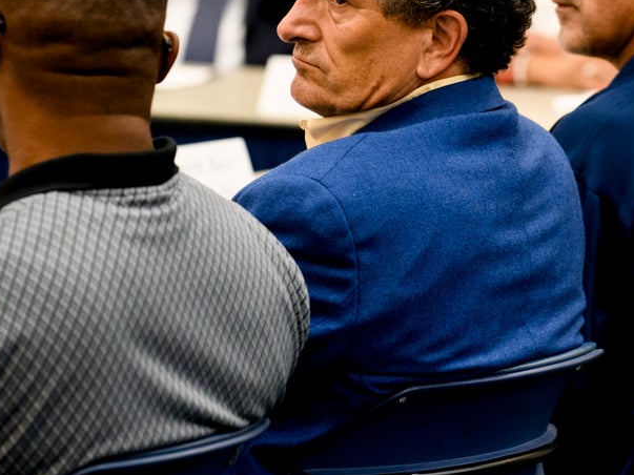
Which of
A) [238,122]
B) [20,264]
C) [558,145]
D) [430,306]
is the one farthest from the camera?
[238,122]

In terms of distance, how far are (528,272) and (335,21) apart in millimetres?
452

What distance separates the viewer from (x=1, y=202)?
256cm

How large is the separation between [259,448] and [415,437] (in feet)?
0.66

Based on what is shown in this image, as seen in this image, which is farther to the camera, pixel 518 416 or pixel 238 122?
pixel 238 122

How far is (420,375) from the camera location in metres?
3.03

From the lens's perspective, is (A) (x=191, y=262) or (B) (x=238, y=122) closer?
(A) (x=191, y=262)

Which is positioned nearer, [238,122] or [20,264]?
[20,264]

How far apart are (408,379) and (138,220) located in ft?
1.75

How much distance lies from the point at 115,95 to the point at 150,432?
0.98 feet

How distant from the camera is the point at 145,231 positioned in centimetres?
257

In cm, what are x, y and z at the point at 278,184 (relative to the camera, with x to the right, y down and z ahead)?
(-4, -5, 305)

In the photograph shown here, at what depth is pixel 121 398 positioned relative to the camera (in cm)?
251

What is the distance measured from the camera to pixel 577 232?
341 cm

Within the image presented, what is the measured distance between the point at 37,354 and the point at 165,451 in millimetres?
148

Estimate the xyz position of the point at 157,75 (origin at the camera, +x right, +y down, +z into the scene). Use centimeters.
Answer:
(-14, -14, 280)

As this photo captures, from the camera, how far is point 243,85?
25.5 ft

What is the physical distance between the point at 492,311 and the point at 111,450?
2.24ft

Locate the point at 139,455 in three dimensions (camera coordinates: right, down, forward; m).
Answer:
(-0.14, 0.17, 2.48)

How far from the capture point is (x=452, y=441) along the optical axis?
3.02 m

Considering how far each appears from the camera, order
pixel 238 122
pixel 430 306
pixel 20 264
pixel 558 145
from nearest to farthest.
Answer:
pixel 20 264 < pixel 430 306 < pixel 558 145 < pixel 238 122

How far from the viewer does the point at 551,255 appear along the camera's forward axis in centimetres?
326

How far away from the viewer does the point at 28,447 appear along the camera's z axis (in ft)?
8.02
